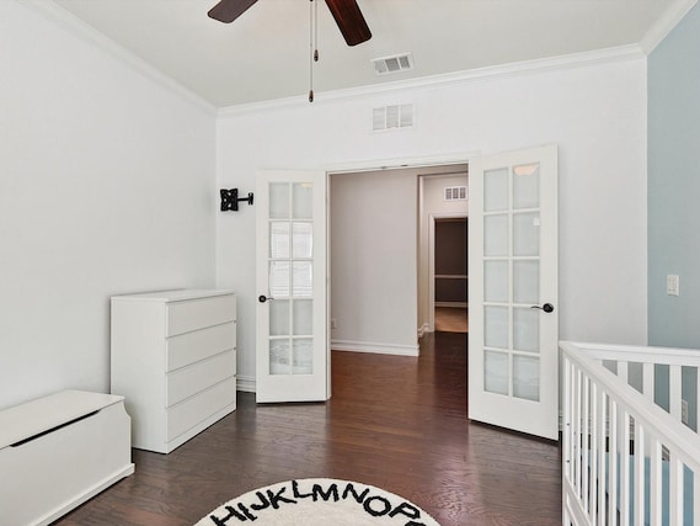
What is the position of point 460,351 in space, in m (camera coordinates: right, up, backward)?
(1.52, -1.23, -5.43)

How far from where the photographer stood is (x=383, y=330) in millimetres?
5330

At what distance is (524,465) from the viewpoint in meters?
2.44

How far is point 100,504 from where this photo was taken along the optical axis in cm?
194

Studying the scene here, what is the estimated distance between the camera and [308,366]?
351 cm

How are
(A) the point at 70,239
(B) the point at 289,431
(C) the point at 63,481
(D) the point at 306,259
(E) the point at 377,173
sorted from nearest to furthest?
1. (C) the point at 63,481
2. (A) the point at 70,239
3. (B) the point at 289,431
4. (D) the point at 306,259
5. (E) the point at 377,173

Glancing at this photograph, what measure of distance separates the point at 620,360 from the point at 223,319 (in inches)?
102

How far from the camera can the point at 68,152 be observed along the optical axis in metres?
2.36

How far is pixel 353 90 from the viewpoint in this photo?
3.43 meters

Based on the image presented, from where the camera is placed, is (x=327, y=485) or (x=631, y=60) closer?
(x=327, y=485)

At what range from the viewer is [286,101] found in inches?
142

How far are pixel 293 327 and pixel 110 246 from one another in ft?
5.30

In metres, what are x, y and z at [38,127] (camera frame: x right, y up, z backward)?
(-1.82, 0.79, -2.18)

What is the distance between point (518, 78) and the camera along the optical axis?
3102 mm

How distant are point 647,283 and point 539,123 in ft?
4.59

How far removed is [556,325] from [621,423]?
1.73m

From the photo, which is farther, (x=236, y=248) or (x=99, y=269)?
(x=236, y=248)

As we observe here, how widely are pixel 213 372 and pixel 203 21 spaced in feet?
8.04

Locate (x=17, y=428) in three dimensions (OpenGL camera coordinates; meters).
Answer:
(-1.54, -0.77, -1.73)

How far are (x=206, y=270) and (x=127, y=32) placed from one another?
78.4 inches

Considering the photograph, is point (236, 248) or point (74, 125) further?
point (236, 248)

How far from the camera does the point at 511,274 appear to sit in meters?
2.98

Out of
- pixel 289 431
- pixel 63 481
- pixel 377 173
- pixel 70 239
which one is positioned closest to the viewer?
pixel 63 481
